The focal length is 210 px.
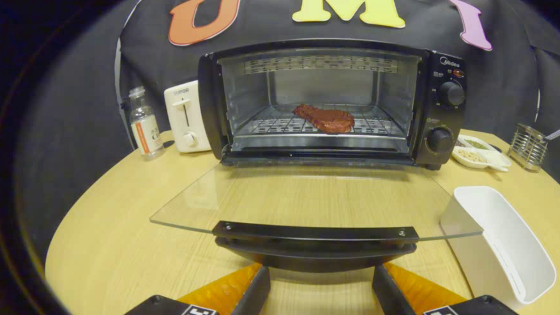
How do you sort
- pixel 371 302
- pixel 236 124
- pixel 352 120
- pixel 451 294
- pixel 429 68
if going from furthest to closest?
pixel 236 124
pixel 352 120
pixel 429 68
pixel 371 302
pixel 451 294

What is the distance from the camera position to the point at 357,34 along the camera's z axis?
47.7cm

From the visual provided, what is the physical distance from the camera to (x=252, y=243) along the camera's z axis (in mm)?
115

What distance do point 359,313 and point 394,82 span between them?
358 millimetres

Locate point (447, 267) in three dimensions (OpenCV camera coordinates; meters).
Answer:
(0.143, 0.108, 0.108)

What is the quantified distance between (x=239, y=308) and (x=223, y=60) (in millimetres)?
291

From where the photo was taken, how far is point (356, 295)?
0.110 m

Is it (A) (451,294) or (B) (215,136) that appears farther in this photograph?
(B) (215,136)

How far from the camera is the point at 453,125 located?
191 mm

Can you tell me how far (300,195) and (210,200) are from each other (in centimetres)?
11.4

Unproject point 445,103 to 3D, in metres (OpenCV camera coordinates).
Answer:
(0.191, -0.086, 0.181)

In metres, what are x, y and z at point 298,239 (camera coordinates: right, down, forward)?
(0.009, 0.051, 0.103)

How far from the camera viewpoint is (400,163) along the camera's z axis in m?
0.232

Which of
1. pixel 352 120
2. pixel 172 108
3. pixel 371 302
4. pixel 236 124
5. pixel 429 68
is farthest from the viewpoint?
pixel 172 108

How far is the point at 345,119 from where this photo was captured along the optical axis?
0.273 metres

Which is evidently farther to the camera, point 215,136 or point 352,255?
point 215,136

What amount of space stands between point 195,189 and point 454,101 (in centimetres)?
36.5

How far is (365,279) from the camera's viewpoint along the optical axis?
12.2 cm

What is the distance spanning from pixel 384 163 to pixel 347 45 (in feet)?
0.576

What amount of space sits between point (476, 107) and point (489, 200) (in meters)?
0.641

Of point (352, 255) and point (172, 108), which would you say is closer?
point (352, 255)

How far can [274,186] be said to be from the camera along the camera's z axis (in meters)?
0.256

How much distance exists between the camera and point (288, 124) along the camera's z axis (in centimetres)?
34.0
